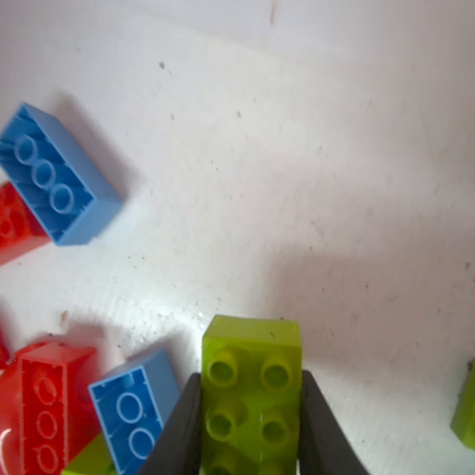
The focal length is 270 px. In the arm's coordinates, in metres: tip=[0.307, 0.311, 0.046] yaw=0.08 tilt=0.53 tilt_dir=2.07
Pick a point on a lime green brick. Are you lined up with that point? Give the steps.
Lime green brick: pixel (251, 411)
Spot straight below the gripper: (240, 388)
Gap right in the image ≈ 0.007 m
Gap up in the image ≈ 0.001 m
Image right, in the arm's axes = (cos(yaw), sin(yaw)) = (cos(0.08), sin(0.08)) = (0.997, 0.080)
Image up, in the arm's axes = (-sin(yaw), cos(yaw)) = (-0.080, 0.997)
Move = gap right × image right + gap up × image up = 0.007 × (0.997, 0.080) + 0.001 × (-0.080, 0.997) = (0.007, 0.002) m
New position = tip + move = (0.307, 0.311) + (0.007, 0.002) = (0.314, 0.313) m
Distance to move = √(0.007² + 0.002²) = 0.007 m
Lined up (within 0.02 m)? 0.007 < 0.02, so yes
